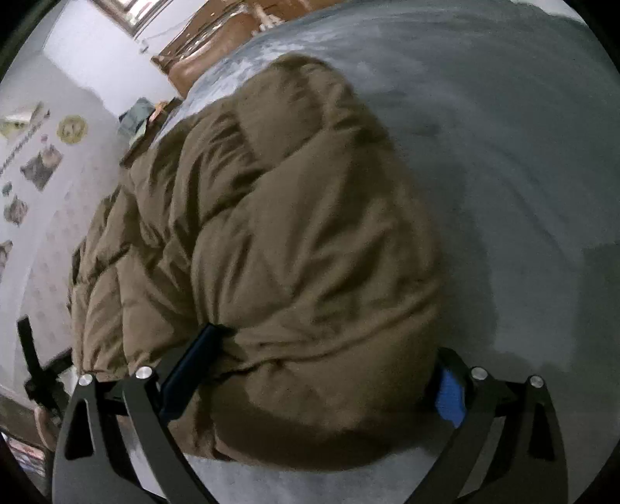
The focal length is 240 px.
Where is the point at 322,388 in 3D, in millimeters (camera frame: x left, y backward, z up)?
(-4, -75, -46)

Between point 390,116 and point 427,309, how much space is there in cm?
16.2

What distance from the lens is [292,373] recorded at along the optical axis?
0.081 metres

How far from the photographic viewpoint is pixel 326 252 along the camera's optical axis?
82 millimetres

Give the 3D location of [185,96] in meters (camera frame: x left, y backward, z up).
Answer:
(1.055, -1.471, 1.354)

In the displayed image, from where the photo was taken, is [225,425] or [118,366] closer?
[225,425]

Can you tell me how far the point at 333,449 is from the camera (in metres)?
0.070

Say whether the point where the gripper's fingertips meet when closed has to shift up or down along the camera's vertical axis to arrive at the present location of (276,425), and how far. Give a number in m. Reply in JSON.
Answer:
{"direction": "down", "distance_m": 0.027}

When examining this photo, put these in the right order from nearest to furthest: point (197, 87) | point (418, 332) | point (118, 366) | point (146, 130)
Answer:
point (418, 332)
point (118, 366)
point (197, 87)
point (146, 130)

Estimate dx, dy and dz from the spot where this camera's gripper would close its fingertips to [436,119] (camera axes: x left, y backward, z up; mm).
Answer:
(-91, -8, 137)

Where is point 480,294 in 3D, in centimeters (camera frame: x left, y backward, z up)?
(-7.9, -9.1, -1.7)

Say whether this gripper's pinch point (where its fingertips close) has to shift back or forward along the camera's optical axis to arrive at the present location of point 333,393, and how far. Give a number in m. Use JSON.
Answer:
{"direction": "back", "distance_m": 0.056}

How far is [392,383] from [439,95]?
0.209m

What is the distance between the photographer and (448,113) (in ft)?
0.438

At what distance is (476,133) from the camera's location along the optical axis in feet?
0.377

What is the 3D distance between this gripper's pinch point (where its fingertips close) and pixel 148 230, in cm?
12.9

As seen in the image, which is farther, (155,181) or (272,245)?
(155,181)

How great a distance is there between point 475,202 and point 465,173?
2.1 cm

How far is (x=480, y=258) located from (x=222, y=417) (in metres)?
0.139

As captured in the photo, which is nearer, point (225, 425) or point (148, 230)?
point (225, 425)

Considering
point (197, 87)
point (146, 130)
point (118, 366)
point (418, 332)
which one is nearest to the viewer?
point (418, 332)

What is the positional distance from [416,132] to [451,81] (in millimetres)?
85

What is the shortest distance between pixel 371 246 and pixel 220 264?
0.062 m

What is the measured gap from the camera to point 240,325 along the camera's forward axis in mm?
93

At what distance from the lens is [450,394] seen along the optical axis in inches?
2.59

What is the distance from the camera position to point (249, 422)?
7.6 cm

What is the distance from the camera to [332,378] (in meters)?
0.074
